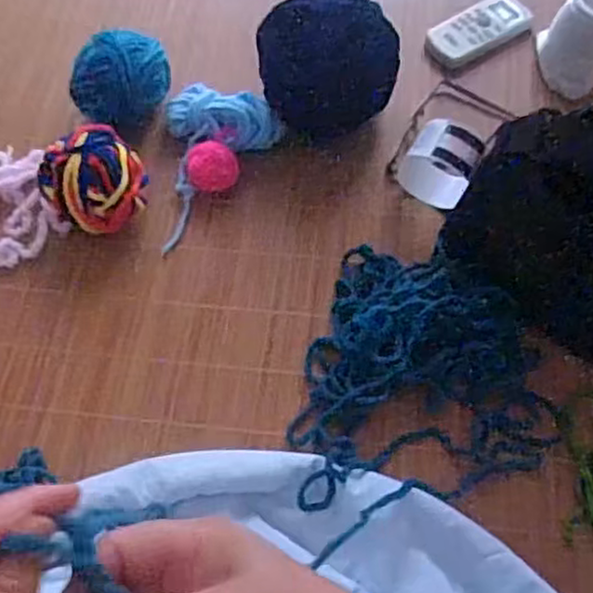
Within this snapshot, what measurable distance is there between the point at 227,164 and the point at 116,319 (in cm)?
18.6

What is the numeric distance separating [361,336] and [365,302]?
34 mm

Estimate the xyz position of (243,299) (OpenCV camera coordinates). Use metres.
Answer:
(-0.050, 0.003, 0.662)

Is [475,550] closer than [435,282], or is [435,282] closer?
[475,550]

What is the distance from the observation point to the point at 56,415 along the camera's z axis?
1.992ft

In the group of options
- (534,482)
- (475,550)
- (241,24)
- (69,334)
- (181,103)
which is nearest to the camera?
(475,550)

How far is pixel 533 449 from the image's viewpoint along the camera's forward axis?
59.0 cm

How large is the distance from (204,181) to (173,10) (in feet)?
0.88

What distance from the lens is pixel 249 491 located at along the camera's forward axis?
1.787 feet

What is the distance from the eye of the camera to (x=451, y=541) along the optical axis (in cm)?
52.8

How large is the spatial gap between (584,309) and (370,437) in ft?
0.70

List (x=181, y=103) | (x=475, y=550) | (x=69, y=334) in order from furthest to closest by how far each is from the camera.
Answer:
(x=181, y=103), (x=69, y=334), (x=475, y=550)

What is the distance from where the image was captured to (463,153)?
0.65m

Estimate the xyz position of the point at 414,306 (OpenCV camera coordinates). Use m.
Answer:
(0.101, 0.009, 0.609)

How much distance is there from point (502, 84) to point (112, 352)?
1.691ft

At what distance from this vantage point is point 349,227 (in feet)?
2.29

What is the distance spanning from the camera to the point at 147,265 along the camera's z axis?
0.68m

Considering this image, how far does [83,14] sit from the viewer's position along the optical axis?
84.0cm

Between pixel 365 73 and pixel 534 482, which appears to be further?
pixel 365 73

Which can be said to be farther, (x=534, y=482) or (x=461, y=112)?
(x=461, y=112)

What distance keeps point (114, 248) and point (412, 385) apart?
317 millimetres

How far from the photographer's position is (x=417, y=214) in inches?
27.91

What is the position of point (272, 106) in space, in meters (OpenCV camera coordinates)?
(-0.024, -0.191, 0.716)
